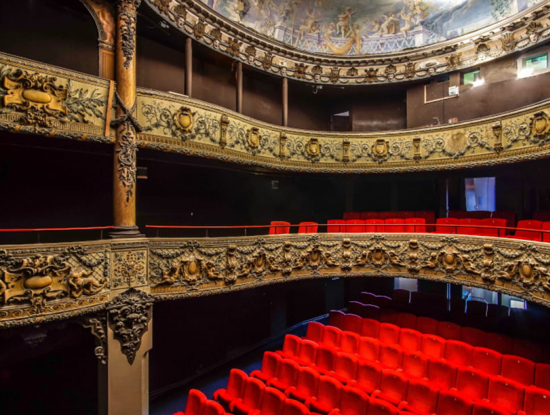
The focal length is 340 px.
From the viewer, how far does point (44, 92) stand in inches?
217

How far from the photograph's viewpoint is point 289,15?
11375 mm

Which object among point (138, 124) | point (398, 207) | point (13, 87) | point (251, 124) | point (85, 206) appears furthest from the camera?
point (398, 207)

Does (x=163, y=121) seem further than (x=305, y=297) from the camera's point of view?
No

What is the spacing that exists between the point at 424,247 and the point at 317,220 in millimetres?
4808

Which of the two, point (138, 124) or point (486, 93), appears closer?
point (138, 124)

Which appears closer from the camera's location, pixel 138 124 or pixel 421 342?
pixel 138 124

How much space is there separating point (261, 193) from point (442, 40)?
26.4 ft

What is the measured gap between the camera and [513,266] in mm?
7191

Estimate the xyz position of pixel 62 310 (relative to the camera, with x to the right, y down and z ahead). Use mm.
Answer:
(-3379, 1633, 5363)

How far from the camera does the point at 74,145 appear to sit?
22.8ft

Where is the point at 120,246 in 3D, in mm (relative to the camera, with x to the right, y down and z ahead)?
(-2762, 694, 6008)

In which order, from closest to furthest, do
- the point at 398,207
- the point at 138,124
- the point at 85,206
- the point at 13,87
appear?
the point at 13,87 < the point at 138,124 < the point at 85,206 < the point at 398,207

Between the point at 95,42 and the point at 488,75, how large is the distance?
11.3 meters

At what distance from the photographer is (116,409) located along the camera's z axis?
593 cm

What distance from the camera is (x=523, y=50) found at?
9.83 m

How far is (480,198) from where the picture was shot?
12.6 meters

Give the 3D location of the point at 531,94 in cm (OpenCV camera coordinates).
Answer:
(752, -332, 987)

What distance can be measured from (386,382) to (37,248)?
686 centimetres

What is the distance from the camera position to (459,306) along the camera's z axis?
1033cm

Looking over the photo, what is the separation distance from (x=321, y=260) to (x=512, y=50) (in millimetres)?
8353

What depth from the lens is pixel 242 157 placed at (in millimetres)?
8797

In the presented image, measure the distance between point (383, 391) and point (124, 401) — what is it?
5001 millimetres
